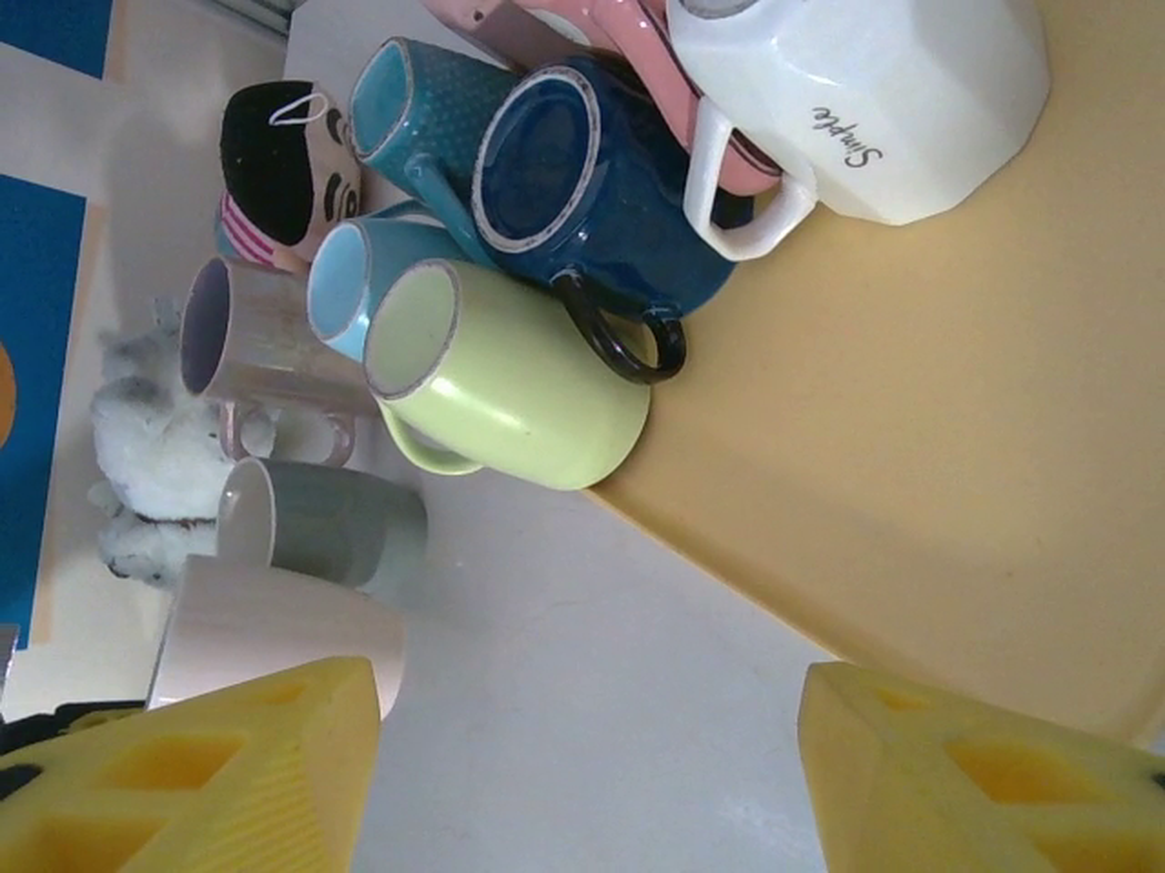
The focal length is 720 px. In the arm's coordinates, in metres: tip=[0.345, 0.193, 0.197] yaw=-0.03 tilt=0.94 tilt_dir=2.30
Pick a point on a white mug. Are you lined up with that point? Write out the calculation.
White mug: pixel (887, 108)
Where the gripper would land, going straight down: (980, 609)
Error right in the image ≈ 0.007 m, ignoring height (the point only appears left of the landing spot because of the viewpoint)
Error up in the image ≈ 0.133 m
Image right, in the arm's axes = (cos(yaw), sin(yaw)) = (cos(-0.03), sin(-0.03)) = (1.000, -0.030)
Image up, in the arm's axes = (-sin(yaw), cos(yaw)) = (0.030, 1.000)
Move = error right * image right + error up * image up = 0.007 * (1.000, -0.030) + 0.133 * (0.030, 1.000) = (0.011, 0.133) m
Target = tip + move = (0.345, 0.193) + (0.011, 0.133) = (0.356, 0.326) m
Distance to move = sqrt(0.011^2 + 0.133^2) = 0.133 m
Lined up (within 0.02 m)? 0.133 >= 0.02, so no
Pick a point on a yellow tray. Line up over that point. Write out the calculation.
Yellow tray: pixel (903, 444)
Where the gripper would land, going straight down: (980, 609)
Error right in the image ≈ -0.020 m
Error up in the image ≈ 0.054 m
Image right, in the arm's axes = (cos(yaw), sin(yaw)) = (cos(-0.03), sin(-0.03)) = (1.000, -0.030)
Image up, in the arm's axes = (-sin(yaw), cos(yaw)) = (0.030, 1.000)
Move = error right * image right + error up * image up = -0.020 * (1.000, -0.030) + 0.054 * (0.030, 1.000) = (-0.018, 0.055) m
Target = tip + move = (0.345, 0.193) + (-0.018, 0.055) = (0.327, 0.248) m
Distance to move = sqrt((-0.018)^2 + 0.055^2) = 0.058 m
Lined up to begin with (within 0.02 m)? 0.058 >= 0.02, so no
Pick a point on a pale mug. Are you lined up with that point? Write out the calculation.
Pale mug: pixel (252, 353)
Where the gripper would land, going straight down: (980, 609)
Error right in the image ≈ -0.338 m
Error up in the image ≈ 0.127 m
Image right, in the arm's axes = (cos(yaw), sin(yaw)) = (cos(-0.03), sin(-0.03)) = (1.000, -0.030)
Image up, in the arm's axes = (-sin(yaw), cos(yaw)) = (0.030, 1.000)
Move = error right * image right + error up * image up = -0.338 * (1.000, -0.030) + 0.127 * (0.030, 1.000) = (-0.334, 0.137) m
Target = tip + move = (0.345, 0.193) + (-0.334, 0.137) = (0.011, 0.330) m
Distance to move = sqrt((-0.334)^2 + 0.137^2) = 0.361 m
Lined up (within 0.02 m)? 0.361 >= 0.02, so no
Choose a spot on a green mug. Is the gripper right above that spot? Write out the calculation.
Green mug: pixel (479, 364)
Where the gripper would land, going straight down: (980, 609)
Error right in the image ≈ -0.133 m
Error up in the image ≈ 0.084 m
Image right, in the arm's axes = (cos(yaw), sin(yaw)) = (cos(-0.03), sin(-0.03)) = (1.000, -0.030)
Image up, in the arm's axes = (-sin(yaw), cos(yaw)) = (0.030, 1.000)
Move = error right * image right + error up * image up = -0.133 * (1.000, -0.030) + 0.084 * (0.030, 1.000) = (-0.130, 0.088) m
Target = tip + move = (0.345, 0.193) + (-0.130, 0.088) = (0.215, 0.281) m
Distance to move = sqrt((-0.130)^2 + 0.088^2) = 0.157 m
Lined up (within 0.02 m)? 0.157 >= 0.02, so no
